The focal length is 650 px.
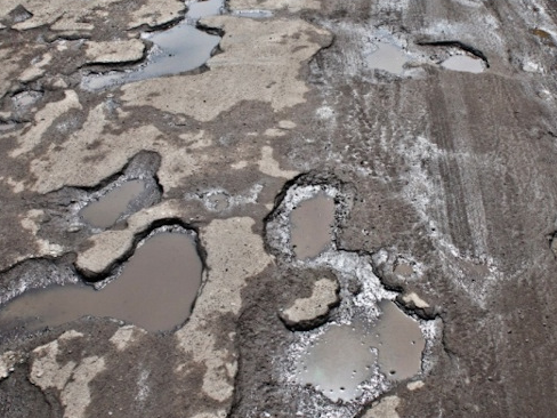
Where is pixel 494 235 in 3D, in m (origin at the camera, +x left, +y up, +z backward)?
(-0.97, -0.12, -2.93)

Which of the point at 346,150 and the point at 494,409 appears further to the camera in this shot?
the point at 346,150

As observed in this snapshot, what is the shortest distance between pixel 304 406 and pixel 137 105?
2227 mm

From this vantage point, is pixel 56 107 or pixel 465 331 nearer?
pixel 465 331

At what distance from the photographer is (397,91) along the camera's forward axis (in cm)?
395

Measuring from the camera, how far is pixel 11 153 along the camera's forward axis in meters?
3.52

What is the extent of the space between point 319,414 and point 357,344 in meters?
0.35

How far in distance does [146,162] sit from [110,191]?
0.87 ft

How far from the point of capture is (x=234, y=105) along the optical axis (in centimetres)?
384

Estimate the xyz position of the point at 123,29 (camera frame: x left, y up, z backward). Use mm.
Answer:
(1139, 1325, -4731)

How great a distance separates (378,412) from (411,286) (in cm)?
61

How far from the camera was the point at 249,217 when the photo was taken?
3.06 metres

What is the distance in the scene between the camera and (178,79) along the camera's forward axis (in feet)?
13.5

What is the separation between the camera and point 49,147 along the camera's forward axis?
3553 mm

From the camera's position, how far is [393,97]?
3.89m

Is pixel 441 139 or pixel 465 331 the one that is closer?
pixel 465 331

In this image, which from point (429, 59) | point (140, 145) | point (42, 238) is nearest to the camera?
point (42, 238)

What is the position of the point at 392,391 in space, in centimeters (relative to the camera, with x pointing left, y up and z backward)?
(-40, -63, -235)

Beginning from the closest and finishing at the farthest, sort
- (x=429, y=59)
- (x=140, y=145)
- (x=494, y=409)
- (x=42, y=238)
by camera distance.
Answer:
(x=494, y=409)
(x=42, y=238)
(x=140, y=145)
(x=429, y=59)

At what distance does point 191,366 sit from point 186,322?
0.23 meters

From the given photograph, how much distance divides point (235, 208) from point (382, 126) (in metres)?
1.06

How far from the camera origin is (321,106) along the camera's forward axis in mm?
3806

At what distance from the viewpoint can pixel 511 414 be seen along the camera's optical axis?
2.24 meters
